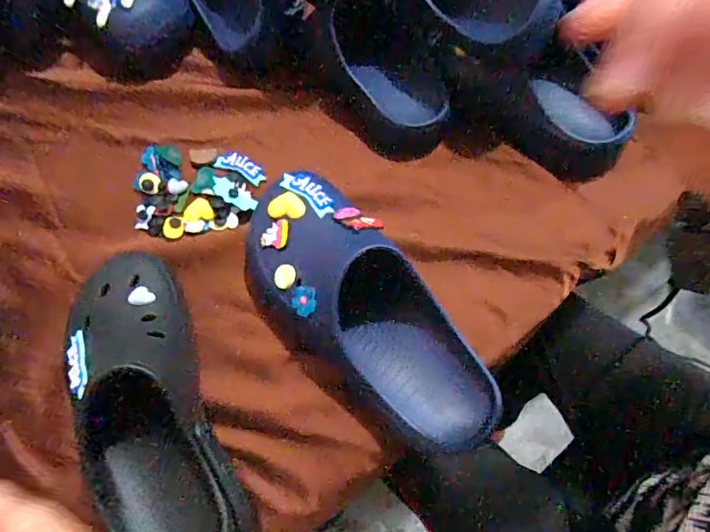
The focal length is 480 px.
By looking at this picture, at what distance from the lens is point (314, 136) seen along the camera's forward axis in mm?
544

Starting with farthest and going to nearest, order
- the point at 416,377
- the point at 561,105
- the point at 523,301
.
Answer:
the point at 561,105
the point at 523,301
the point at 416,377

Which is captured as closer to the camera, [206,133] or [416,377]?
[416,377]

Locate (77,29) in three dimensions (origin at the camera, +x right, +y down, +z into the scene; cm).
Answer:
(-31.7, -26.9, 59.8)

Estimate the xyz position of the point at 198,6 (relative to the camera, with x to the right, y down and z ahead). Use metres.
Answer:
(-0.178, -0.296, 0.596)

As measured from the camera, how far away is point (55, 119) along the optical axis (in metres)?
0.58

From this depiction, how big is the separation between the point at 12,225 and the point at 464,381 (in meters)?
0.48

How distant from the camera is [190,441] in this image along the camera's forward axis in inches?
15.61

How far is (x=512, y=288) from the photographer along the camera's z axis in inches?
18.05

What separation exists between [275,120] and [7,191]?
292 mm

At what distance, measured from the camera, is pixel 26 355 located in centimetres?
45.0

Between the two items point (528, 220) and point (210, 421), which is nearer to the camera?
point (210, 421)

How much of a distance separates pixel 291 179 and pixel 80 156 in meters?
0.27

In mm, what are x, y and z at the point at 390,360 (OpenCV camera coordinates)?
(30, 79, 390)

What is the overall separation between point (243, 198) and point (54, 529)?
327mm

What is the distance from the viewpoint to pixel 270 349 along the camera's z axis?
44.5cm

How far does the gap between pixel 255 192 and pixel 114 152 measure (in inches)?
6.86

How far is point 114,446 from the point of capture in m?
0.38

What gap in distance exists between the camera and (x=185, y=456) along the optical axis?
1.281ft

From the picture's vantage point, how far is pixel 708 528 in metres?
0.21

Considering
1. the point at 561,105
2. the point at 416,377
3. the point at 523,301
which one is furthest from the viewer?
the point at 561,105

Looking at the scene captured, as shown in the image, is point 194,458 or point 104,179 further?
point 104,179

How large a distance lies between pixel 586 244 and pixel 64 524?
458 millimetres
